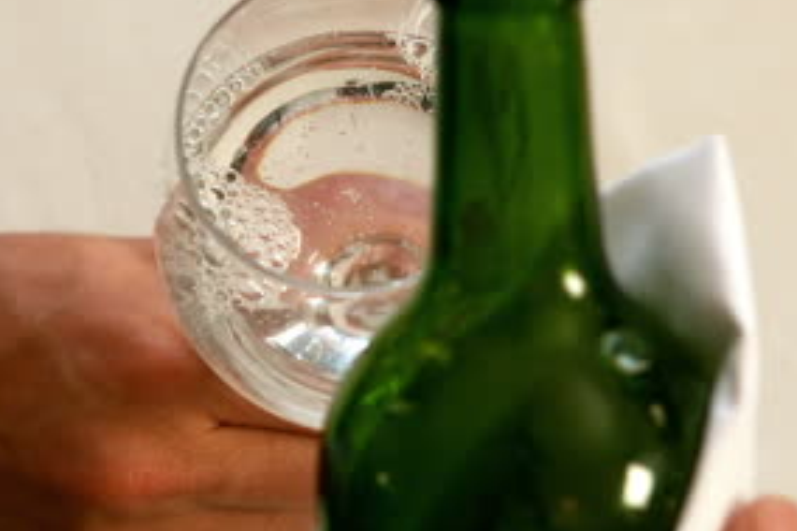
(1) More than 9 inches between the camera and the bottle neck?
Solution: Yes.
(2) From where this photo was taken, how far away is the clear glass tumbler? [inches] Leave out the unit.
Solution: 24.9
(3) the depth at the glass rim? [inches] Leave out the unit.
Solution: 21.8
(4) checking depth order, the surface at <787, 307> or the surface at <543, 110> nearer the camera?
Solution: surface at <543, 110>
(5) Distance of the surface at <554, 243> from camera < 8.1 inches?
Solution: No.
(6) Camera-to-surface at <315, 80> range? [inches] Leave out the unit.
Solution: 24.5
